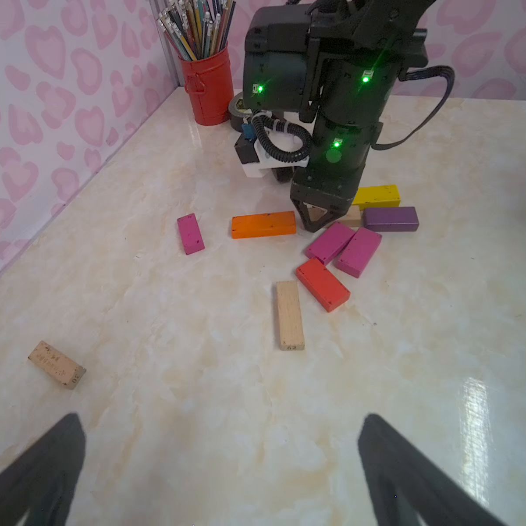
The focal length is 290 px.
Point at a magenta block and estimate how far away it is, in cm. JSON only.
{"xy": [363, 245], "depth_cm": 35.7}
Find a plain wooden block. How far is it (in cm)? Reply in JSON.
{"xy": [293, 342], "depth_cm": 31.1}
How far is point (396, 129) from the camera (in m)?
0.48
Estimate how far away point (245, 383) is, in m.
0.31
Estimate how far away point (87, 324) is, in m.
0.39
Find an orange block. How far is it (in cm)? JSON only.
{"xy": [331, 293], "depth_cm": 33.3}
